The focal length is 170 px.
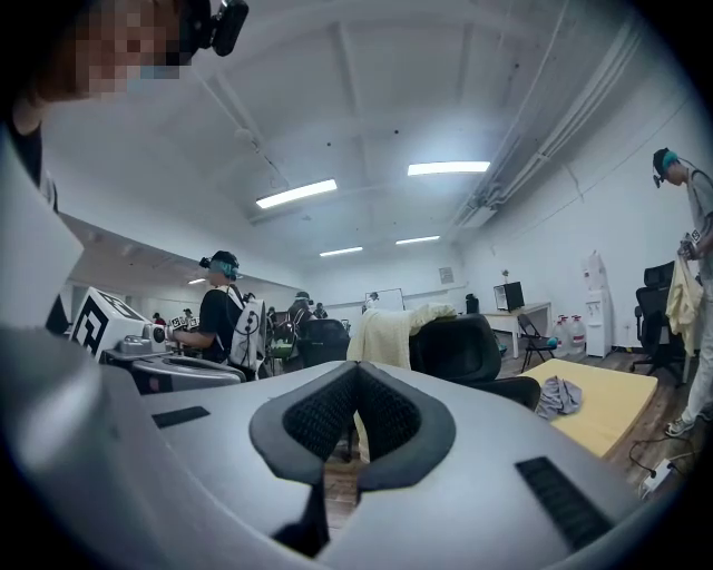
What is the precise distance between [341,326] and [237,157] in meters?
3.133

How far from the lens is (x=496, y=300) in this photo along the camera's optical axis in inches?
114.95

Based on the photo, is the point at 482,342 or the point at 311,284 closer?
the point at 482,342

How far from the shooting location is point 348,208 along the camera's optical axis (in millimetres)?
3908

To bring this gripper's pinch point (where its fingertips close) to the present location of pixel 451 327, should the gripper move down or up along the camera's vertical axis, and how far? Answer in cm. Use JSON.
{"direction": "down", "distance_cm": 3.8}

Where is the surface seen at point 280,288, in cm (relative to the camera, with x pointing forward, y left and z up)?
(542.0, 262.2, -23.7)

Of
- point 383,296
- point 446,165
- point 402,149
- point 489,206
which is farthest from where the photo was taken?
point 383,296

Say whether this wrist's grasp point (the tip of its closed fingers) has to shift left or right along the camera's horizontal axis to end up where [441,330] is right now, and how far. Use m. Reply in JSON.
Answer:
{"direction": "right", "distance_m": 0.172}

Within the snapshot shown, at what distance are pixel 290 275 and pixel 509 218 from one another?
6267 mm

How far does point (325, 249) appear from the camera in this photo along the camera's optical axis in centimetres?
552.5

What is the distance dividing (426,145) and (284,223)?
3660 mm

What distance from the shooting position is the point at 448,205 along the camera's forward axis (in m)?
3.913

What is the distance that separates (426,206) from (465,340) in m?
4.524

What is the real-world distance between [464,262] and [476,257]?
836mm

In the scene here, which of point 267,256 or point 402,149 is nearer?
point 402,149

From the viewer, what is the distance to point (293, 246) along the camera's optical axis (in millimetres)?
5363

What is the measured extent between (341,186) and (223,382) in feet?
12.483

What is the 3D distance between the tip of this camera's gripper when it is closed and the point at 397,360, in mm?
181

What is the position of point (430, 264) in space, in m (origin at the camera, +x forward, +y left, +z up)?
(5.466, -2.494, 0.600)

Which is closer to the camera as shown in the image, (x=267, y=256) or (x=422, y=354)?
(x=422, y=354)

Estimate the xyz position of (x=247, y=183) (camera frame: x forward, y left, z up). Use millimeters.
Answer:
(2630, 2103, 1901)

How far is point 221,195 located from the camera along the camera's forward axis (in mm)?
2717

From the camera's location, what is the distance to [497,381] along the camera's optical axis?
0.843 ft

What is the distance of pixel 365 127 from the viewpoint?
2.024 metres

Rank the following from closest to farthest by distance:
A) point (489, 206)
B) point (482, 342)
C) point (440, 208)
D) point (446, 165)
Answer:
point (482, 342), point (446, 165), point (489, 206), point (440, 208)

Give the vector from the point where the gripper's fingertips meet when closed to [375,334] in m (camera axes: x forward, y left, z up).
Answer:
(0.190, -0.041, -0.043)

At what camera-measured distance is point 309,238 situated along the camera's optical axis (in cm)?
505.0
